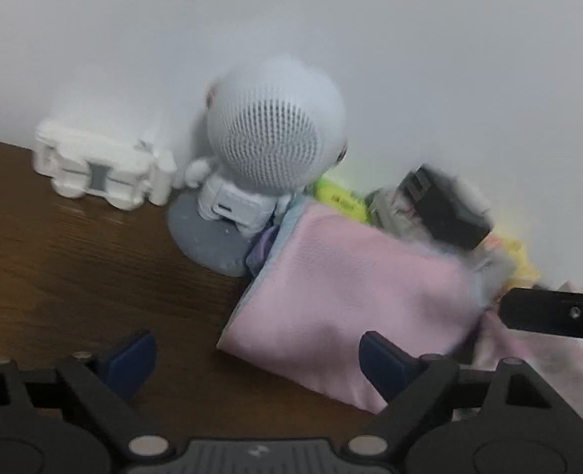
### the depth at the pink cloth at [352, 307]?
approx. 7.6 inches

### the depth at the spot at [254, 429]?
approx. 6.6 inches

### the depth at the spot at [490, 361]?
approx. 7.1 inches

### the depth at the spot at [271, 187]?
approx. 8.7 inches

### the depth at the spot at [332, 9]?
approx. 8.1 inches

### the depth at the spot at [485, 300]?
approx. 8.0 inches

